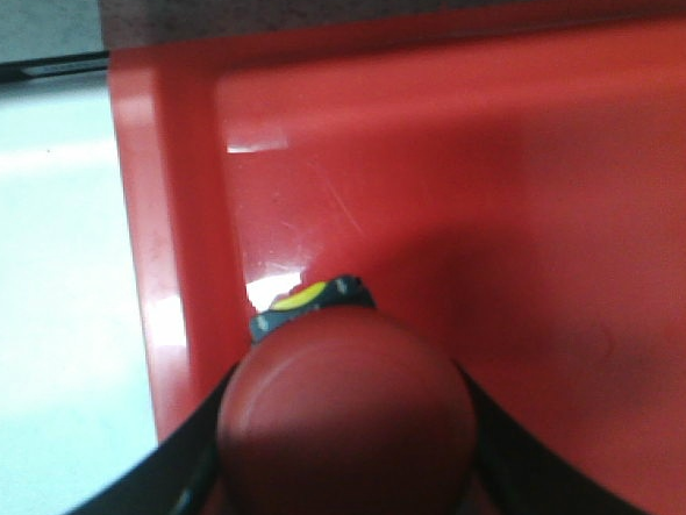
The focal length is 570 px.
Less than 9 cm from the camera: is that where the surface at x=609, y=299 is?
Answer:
no
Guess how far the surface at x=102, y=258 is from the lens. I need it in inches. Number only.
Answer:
7.4
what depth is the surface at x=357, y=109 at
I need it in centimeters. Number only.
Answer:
19.0
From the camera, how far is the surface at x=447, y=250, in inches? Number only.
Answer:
7.6
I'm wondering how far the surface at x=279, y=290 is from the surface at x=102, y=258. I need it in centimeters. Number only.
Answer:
5.9
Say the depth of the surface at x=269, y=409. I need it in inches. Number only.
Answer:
3.0
